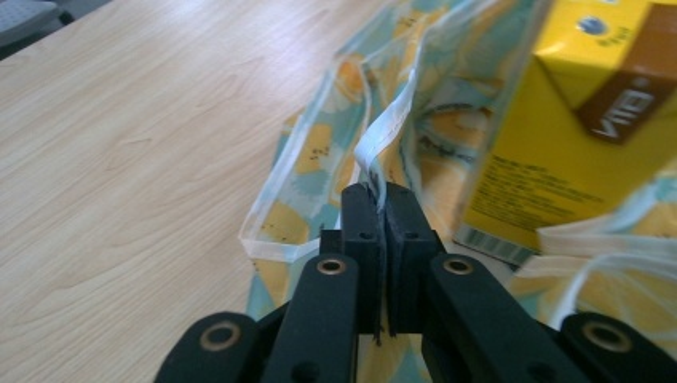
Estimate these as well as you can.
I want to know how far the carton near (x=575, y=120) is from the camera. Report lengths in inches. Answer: about 3.4in
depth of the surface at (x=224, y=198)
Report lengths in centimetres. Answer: about 19.6cm
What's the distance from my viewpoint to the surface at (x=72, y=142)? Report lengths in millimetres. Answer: about 233mm
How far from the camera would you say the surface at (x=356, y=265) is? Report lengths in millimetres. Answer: about 73mm
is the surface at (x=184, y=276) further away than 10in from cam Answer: no
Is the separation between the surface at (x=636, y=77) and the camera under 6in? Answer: yes
